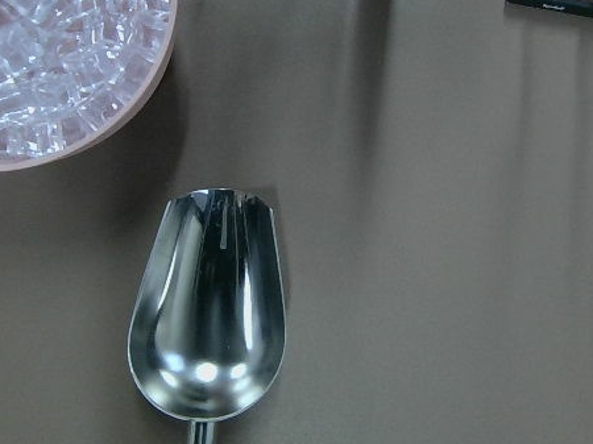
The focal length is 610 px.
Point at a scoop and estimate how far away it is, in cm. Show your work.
Position in the image: (207, 326)
Edge pixels: (130, 324), (280, 359)
Apparent span = √((280 − 130)² + (359 − 324)²) = 154 px
Real span ≈ 9.6 cm
Depth = focal length × real span / apparent span = 610 × 9.6 / 154 = 38.0 cm
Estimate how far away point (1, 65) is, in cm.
36.4
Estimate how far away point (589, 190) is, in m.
0.44
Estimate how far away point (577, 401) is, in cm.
42.9
